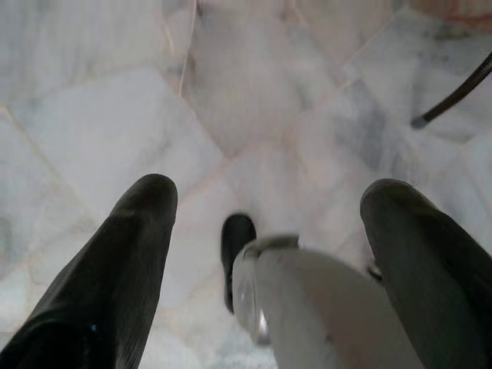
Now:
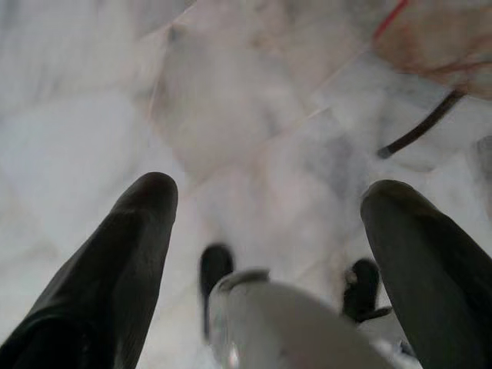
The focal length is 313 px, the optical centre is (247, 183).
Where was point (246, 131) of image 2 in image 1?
[276, 105]
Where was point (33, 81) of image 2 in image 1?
[68, 62]
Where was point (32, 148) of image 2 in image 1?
[70, 128]
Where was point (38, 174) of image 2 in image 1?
[76, 153]
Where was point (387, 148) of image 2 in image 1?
[422, 118]
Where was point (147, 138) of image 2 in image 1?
[179, 115]
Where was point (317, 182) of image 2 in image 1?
[349, 154]
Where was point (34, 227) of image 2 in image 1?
[75, 204]
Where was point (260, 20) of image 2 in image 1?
out of view
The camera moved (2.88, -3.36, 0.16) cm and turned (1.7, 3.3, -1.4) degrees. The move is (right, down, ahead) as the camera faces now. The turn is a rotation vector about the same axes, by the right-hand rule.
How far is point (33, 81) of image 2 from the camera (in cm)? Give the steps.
Match in image 1: (68, 62)
Lens distortion: small
With the camera's turn undone = (68, 62) rotated by (-1.7, -3.3, 1.4) degrees = (48, 64)
Shift in y = 64 - 81 = -17 px
Pixels from centre = 64 - 183 = -119 px
Depth = (focal length * move down - pixels from centre * move ahead) / shift = (313 * (-3.36) - (-119) * 0.16) / (-17) = (-1051.68 - (-19.04)) / (-17) = -1032.64 / (-17) = 60.7 cm
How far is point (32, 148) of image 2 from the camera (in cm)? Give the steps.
Match in image 1: (70, 128)
Lens distortion: small
With the camera's turn undone = (70, 128) rotated by (-1.7, -3.3, 1.4) degrees = (48, 131)
Shift in y = 131 - 148 = -17 px
Pixels from centre = 131 - 183 = -52 px
Depth = (focal length * move down - pixels from centre * move ahead) / shift = (313 * (-3.36) - (-52) * 0.16) / (-17) = (-1051.68 - (-8.32)) / (-17) = -1043.36 / (-17) = 61.4 cm
